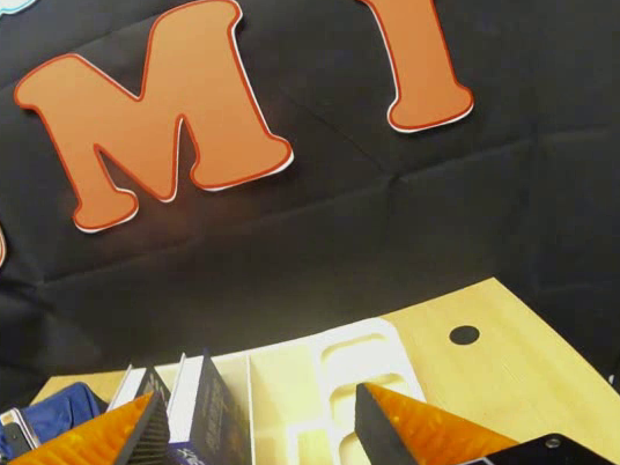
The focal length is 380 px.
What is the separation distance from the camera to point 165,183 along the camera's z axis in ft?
1.67

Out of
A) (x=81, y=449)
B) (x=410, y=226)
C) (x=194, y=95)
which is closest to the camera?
(x=81, y=449)

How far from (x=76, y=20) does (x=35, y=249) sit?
44.4 cm

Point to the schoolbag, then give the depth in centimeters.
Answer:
[57,413], 43.9 centimeters

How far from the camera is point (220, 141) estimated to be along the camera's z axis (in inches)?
19.72

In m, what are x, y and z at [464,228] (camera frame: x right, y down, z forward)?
(0.296, -0.009, 0.660)

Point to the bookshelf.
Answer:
[352, 364]

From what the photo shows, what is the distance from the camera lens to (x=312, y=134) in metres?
0.53

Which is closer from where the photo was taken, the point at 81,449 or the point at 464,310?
the point at 81,449

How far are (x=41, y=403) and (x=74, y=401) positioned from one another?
77 millimetres

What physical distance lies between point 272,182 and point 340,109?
163 mm

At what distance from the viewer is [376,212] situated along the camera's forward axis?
0.61 m

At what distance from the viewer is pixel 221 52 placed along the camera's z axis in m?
0.45

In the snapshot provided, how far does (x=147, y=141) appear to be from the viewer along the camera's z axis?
0.48 meters

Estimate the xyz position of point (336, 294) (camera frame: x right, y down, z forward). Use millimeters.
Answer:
(50, 128, 669)

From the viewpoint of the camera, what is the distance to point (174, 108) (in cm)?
46.6

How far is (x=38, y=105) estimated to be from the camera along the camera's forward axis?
41.3cm

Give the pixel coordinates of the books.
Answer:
(213, 440)

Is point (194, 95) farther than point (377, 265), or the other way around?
point (377, 265)

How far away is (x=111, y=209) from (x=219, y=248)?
0.19 metres
